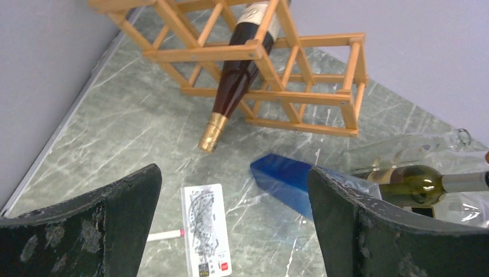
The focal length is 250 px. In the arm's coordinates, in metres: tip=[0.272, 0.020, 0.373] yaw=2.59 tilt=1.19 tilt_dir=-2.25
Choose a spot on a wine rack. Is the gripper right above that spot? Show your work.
Wine rack: at (202, 52)
Where the gripper would land: (181, 198)
Offset right in the image ~ 0.000 m
Offset up in the image ~ 0.203 m
Image right, in the arm's axes = (cos(yaw), sin(yaw)) = (cos(2.59), sin(2.59)) = (-0.852, 0.524)
Image up, in the arm's axes = (-sin(yaw), cos(yaw)) = (-0.524, -0.852)
Move = offset right * image right + offset up * image up = 0.000 * (-0.852, 0.524) + 0.203 * (-0.524, -0.852) = (-0.106, -0.173) m
Target = tip + move = (0.272, 0.020) + (-0.106, -0.173) = (0.166, -0.153) m
Distance to move = sqrt((-0.106)**2 + (-0.173)**2) = 0.203 m
Lined up (within 0.02 m)? 0.203 >= 0.02, so no
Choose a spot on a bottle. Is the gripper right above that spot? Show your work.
Bottle: at (413, 184)
Where the gripper would land: (181, 198)
Offset right in the image ~ 0.374 m
Offset up in the image ~ 0.024 m
Image right, in the arm's axes = (cos(yaw), sin(yaw)) = (cos(2.59), sin(2.59)) = (-0.852, 0.524)
Image up, in the arm's axes = (-sin(yaw), cos(yaw)) = (-0.524, -0.852)
Move = offset right * image right + offset up * image up = 0.374 * (-0.852, 0.524) + 0.024 * (-0.524, -0.852) = (-0.331, 0.176) m
Target = tip + move = (0.272, 0.020) + (-0.331, 0.176) = (-0.059, 0.196) m
Distance to move = sqrt((-0.331)**2 + 0.176**2) = 0.375 m
Lined up (within 0.02 m)? 0.375 >= 0.02, so no
